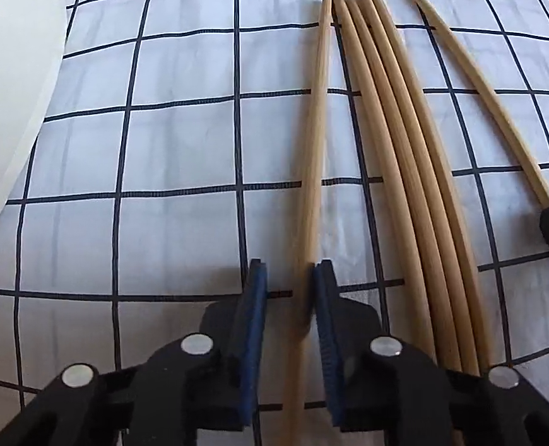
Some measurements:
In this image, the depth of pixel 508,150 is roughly 14.3 cm.
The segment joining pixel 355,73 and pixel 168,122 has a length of 8.2 cm.
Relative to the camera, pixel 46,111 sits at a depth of 15.4 cm.
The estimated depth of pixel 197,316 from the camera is 12.9 cm.
